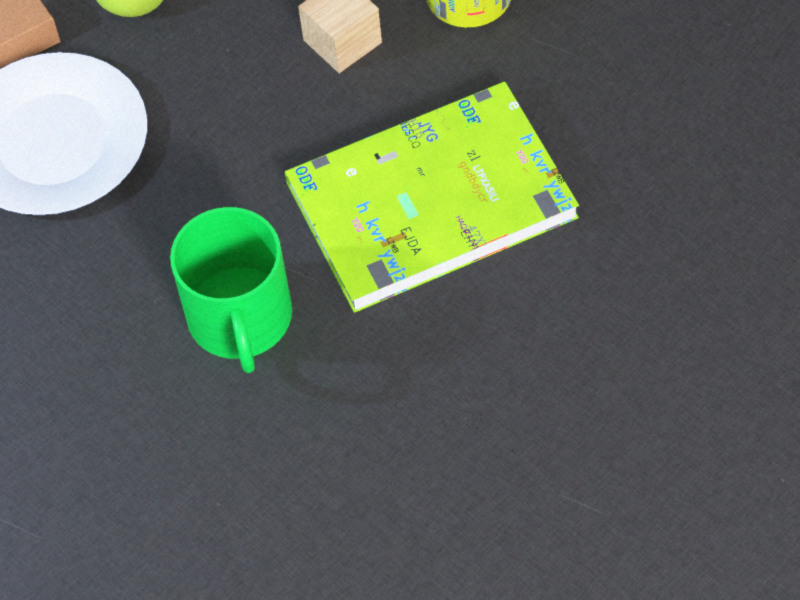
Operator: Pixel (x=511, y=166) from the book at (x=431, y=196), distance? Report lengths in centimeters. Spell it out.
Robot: seven centimetres
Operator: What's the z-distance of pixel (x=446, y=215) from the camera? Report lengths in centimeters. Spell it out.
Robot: one hundred eighty-eight centimetres
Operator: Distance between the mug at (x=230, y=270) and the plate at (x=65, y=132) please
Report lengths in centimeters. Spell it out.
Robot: twenty-one centimetres
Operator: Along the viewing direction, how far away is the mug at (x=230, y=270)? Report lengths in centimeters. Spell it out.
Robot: one hundred eighty-eight centimetres
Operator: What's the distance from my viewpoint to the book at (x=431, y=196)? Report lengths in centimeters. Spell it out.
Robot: one hundred eighty-nine centimetres
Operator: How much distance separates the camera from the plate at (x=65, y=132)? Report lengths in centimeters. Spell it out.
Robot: one hundred ninety-six centimetres
